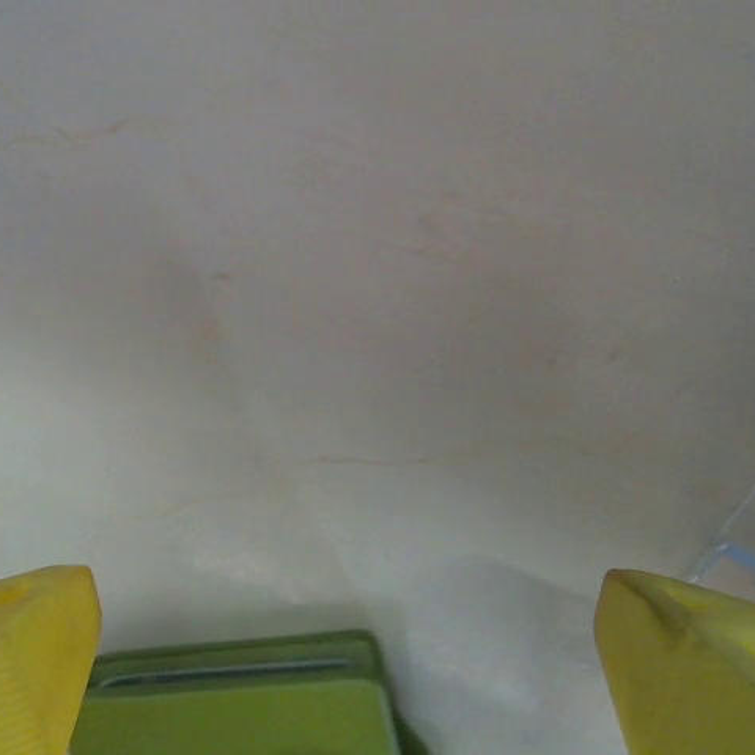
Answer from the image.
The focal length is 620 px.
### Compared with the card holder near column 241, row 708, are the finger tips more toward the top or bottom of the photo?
top

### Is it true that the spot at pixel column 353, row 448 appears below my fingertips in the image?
no

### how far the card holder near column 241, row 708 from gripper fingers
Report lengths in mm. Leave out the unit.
51

